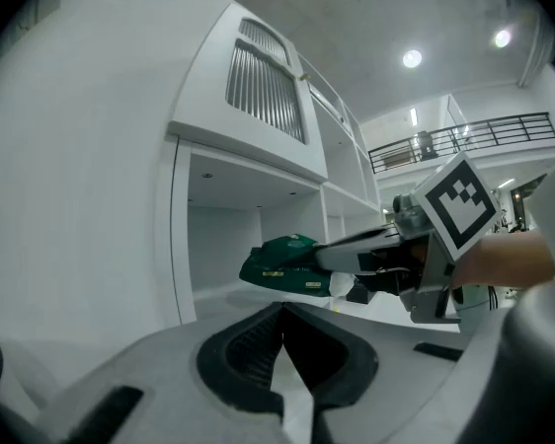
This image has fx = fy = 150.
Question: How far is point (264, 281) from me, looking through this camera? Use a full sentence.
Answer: The camera's distance to point (264, 281) comes out to 20 cm.

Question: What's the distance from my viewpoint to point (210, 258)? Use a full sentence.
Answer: The depth at point (210, 258) is 36 cm.

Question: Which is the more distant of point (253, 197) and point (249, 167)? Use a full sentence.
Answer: Ranking point (253, 197) and point (249, 167) by depth, the farther comes out as point (253, 197).

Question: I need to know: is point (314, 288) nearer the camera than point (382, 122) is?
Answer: yes

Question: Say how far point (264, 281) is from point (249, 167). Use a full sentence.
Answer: The distance from point (264, 281) to point (249, 167) is 16 cm.

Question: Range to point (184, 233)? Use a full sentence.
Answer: The range from the camera to point (184, 233) is 13 cm.

